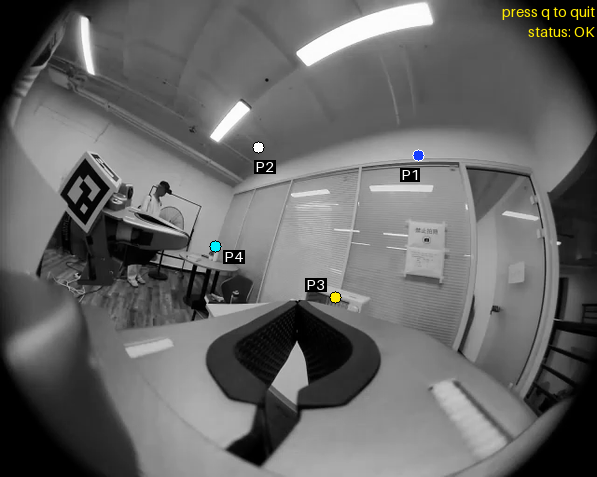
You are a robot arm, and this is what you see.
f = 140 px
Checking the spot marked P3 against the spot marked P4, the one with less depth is the spot marked P3.
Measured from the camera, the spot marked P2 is 3.05m away.
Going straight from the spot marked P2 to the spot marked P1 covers 3.27m.
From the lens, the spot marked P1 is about 1.08m away.
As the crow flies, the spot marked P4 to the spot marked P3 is 2.16m.
